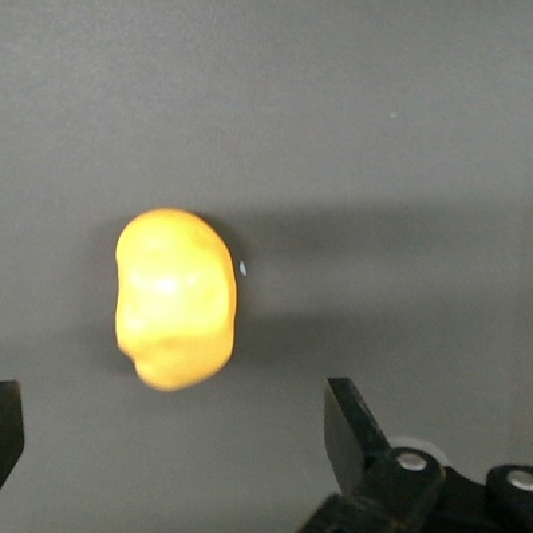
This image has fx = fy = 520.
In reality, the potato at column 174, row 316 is 0.061 metres wide.
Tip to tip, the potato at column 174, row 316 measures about 0.093 metres.
